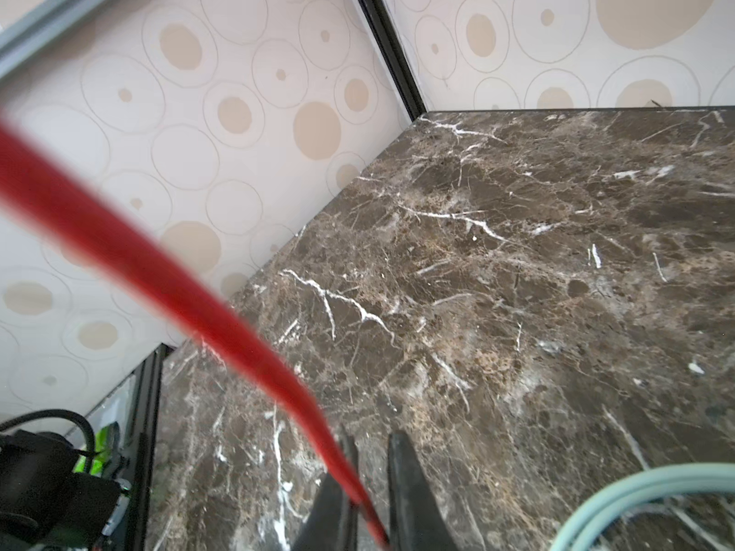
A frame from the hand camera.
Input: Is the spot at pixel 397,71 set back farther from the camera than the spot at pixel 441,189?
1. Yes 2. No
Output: 1.
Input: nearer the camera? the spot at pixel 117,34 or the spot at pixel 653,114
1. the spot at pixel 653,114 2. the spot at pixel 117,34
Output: 1.
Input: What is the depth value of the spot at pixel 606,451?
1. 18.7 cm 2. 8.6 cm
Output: 1.
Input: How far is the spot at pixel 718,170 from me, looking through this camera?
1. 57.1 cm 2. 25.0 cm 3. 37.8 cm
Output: 2.
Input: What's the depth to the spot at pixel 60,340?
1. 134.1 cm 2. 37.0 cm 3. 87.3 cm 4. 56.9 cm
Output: 4.
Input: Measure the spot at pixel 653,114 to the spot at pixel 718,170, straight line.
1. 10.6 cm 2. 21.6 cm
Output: 1.
